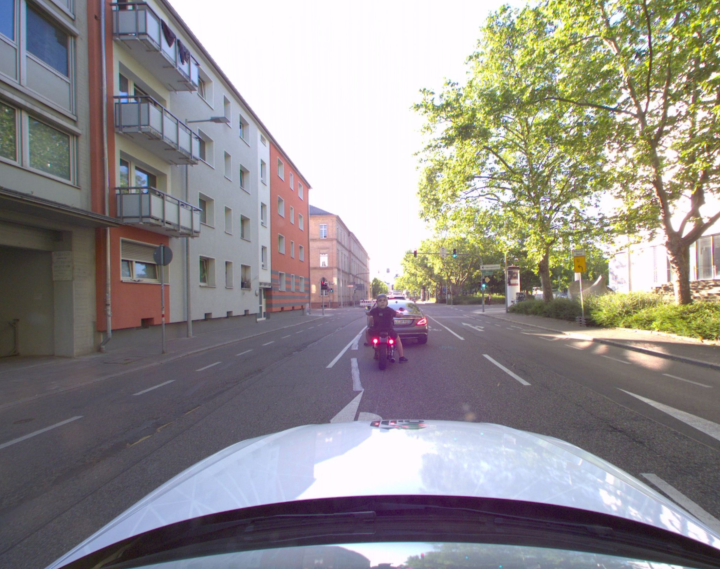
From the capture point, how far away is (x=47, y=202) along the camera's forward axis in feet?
26.9

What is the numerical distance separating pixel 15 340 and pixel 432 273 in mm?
63903

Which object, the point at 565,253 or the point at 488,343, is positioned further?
the point at 565,253

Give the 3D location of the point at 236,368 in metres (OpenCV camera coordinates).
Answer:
(-2.83, 1.93, 7.95)

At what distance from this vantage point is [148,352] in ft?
34.3

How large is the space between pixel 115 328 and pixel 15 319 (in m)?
2.22

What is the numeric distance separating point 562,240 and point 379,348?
1808cm

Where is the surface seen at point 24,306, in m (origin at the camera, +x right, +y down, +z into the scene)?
(-9.13, 0.62, 10.04)

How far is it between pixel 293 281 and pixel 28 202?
2027 cm

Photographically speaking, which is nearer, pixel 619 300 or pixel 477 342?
pixel 477 342

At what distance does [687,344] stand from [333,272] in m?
43.1

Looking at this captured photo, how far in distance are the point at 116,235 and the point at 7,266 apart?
2612 mm

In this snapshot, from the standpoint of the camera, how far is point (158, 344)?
39.7 feet

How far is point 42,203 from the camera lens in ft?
26.4

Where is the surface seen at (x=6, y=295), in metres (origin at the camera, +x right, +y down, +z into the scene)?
(-9.67, 0.32, 10.14)

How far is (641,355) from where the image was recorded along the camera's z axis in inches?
300

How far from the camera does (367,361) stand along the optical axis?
6869mm

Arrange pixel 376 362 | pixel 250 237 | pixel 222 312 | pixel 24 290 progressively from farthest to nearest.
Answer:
pixel 250 237
pixel 222 312
pixel 24 290
pixel 376 362

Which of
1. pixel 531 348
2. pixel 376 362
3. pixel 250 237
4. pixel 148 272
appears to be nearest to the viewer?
pixel 376 362

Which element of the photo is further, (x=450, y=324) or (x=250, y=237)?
(x=250, y=237)

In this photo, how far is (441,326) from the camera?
636 inches

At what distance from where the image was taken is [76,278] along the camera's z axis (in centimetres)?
976

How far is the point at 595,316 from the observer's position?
1334cm
